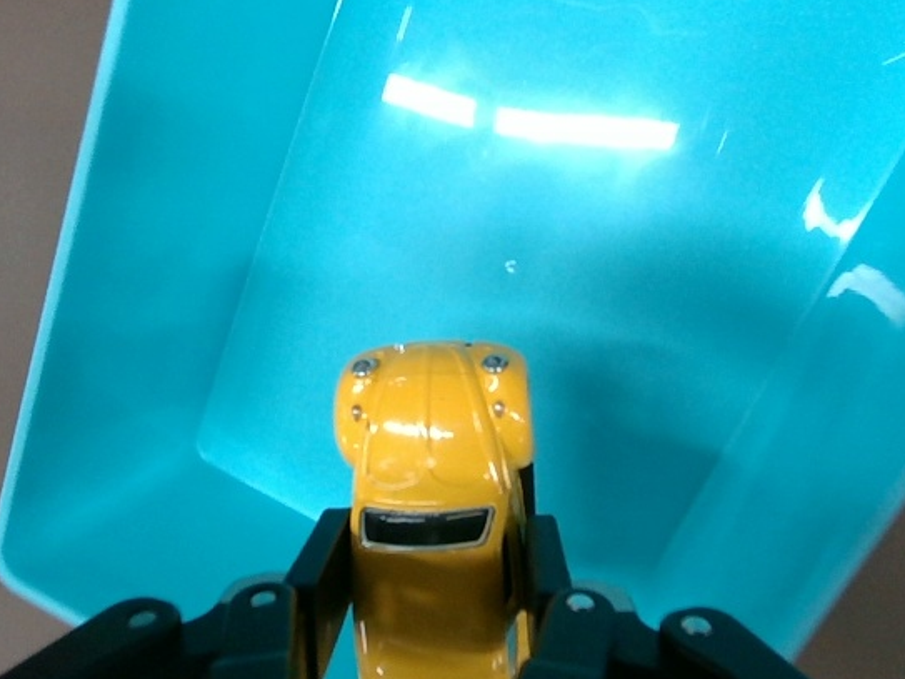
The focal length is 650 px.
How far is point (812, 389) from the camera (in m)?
0.225
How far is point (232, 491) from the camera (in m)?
0.305
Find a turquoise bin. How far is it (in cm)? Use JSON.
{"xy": [99, 406], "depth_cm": 23.3}
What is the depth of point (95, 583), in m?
0.236
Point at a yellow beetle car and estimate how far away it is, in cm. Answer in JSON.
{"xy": [435, 497], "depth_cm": 14.3}
